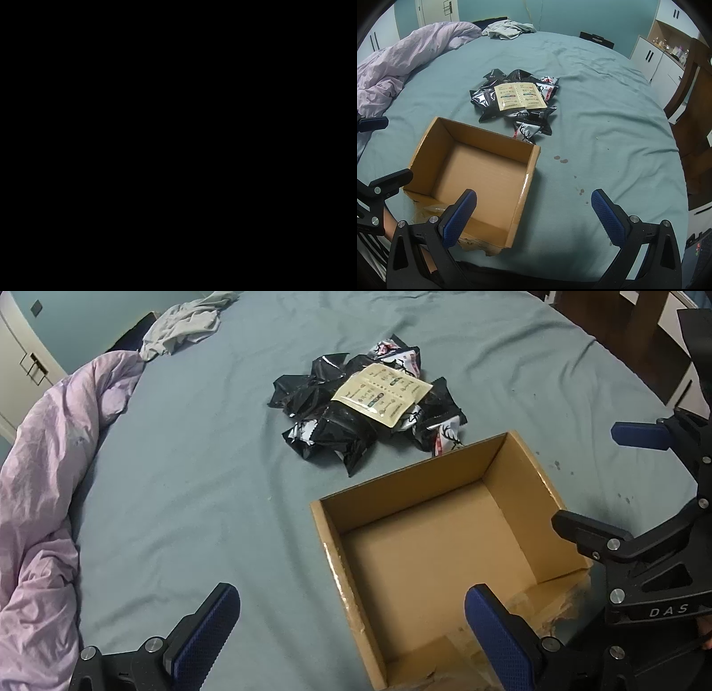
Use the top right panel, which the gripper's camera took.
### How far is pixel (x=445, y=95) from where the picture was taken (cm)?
Approximately 30.5 centimetres.

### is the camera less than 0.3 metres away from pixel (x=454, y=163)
Yes

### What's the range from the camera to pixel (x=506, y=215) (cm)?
About 19.8 centimetres.

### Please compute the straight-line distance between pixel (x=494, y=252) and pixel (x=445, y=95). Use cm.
About 39.0 centimetres apart.

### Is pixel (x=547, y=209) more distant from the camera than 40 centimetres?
No

